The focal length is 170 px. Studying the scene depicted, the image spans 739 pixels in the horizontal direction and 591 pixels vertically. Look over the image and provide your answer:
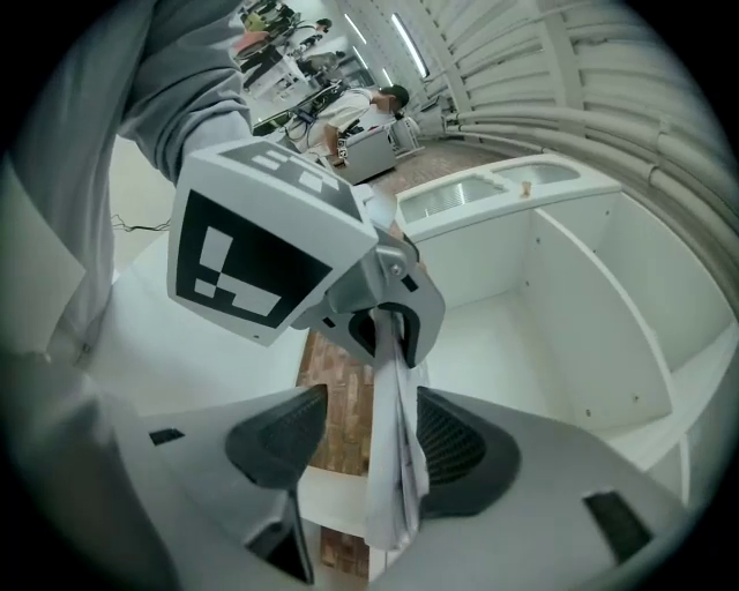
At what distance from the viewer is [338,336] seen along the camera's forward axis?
140 mm

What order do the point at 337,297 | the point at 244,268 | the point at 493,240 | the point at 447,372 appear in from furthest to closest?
the point at 447,372 → the point at 493,240 → the point at 337,297 → the point at 244,268

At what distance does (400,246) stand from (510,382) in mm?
405

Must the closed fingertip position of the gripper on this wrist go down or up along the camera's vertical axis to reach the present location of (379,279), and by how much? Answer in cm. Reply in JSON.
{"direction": "up", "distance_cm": 6.5}

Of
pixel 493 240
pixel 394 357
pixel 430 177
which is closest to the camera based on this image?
pixel 394 357

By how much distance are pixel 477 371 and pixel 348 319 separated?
373mm

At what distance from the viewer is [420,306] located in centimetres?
12.6

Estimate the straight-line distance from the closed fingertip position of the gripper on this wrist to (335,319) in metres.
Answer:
0.05

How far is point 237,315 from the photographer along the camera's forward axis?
0.306 ft

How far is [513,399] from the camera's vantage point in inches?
10.75

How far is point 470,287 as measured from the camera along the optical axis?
1.345ft

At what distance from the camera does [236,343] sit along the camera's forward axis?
44.0 cm

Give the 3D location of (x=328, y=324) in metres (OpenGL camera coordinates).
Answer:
(-0.032, -0.020, -0.135)

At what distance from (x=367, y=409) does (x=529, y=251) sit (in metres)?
0.59

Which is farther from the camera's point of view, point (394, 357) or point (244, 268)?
point (394, 357)

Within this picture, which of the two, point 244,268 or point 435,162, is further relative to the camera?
point 435,162

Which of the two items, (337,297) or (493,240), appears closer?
(337,297)

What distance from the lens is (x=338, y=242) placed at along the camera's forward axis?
0.232 ft

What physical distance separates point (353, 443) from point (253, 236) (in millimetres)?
570

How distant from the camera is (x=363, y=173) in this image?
2.11 m

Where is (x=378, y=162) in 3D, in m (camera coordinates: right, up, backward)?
(0.119, 1.870, -1.997)

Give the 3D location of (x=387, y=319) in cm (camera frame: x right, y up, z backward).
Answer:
(1.6, -1.7, -15.1)

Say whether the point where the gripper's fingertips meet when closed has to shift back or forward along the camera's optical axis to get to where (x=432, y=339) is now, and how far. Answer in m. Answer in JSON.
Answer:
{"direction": "forward", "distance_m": 0.035}

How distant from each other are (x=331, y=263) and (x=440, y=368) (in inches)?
16.27

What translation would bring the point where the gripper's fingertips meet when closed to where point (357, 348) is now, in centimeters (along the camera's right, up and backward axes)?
(-0.3, 1.2, -4.0)

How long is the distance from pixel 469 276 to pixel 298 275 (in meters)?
0.41

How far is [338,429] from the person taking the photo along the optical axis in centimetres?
46.3
